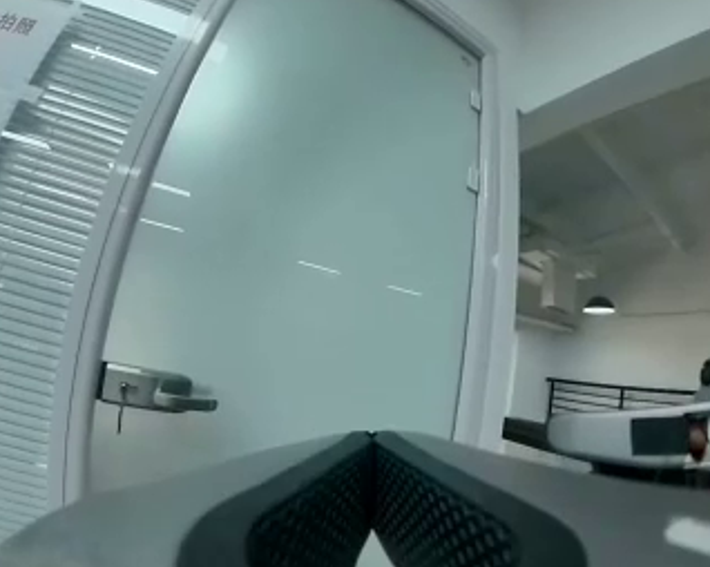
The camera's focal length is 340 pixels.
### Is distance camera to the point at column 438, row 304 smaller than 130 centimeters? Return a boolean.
true

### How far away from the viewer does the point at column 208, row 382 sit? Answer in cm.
61.8 centimeters from the camera.

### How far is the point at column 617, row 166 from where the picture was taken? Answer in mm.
Depth: 2612 millimeters.

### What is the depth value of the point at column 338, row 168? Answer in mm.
780 millimeters.

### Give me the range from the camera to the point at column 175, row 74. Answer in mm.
Depth: 556 millimeters.

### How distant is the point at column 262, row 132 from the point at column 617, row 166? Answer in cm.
340.6 centimeters

